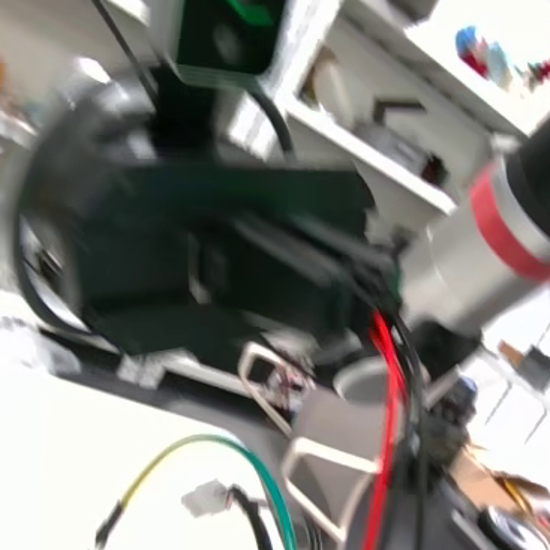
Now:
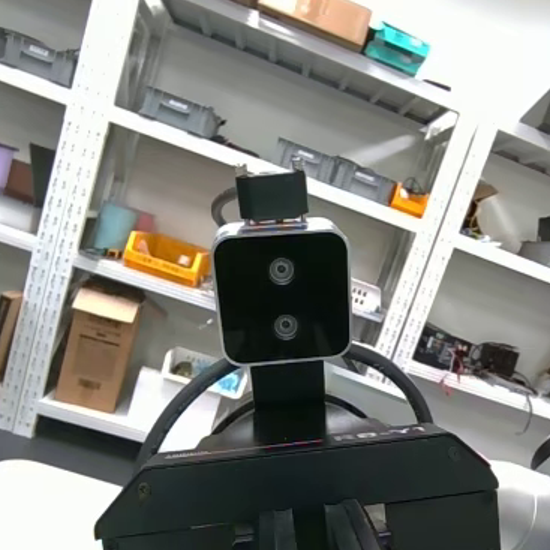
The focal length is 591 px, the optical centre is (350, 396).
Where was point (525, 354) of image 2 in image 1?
hidden
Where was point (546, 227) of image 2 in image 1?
[380, 109]
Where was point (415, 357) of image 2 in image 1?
hidden
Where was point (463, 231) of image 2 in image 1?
[299, 97]
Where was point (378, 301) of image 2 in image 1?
hidden
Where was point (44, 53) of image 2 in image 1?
out of view
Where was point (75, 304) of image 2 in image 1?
out of view
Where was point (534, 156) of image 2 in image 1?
[378, 29]
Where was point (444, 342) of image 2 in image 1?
hidden
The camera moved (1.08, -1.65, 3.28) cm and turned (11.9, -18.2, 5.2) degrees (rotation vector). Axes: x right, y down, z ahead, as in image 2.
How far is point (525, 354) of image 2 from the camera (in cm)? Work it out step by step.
In image 1: hidden, so can't triangulate
Estimated depth ≈ 299.1 cm
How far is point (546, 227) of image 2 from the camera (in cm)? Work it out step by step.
In image 1: (380, 109)
Lens distortion: small
Corrected for the turn = (380, 109) rotated by (-11.9, 18.2, -5.2) degrees = (547, 227)
Shift in x = 547 - 546 = 1 px, too small to triangulate
Estimated depth ≈ 278.5 cm
